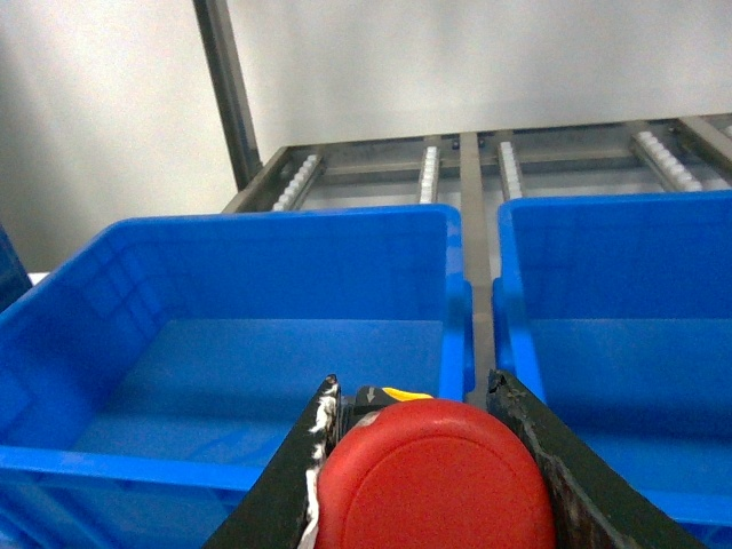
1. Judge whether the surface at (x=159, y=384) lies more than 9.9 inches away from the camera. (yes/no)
Yes
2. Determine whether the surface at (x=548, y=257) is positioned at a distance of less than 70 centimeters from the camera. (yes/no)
Yes
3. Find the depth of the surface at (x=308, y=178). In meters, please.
Approximately 1.014 meters
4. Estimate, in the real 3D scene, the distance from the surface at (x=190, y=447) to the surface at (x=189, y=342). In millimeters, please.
Approximately 160 millimeters
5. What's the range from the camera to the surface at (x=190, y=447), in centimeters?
Approximately 47.0 centimeters
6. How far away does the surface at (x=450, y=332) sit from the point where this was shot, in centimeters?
Approximately 33.3 centimeters
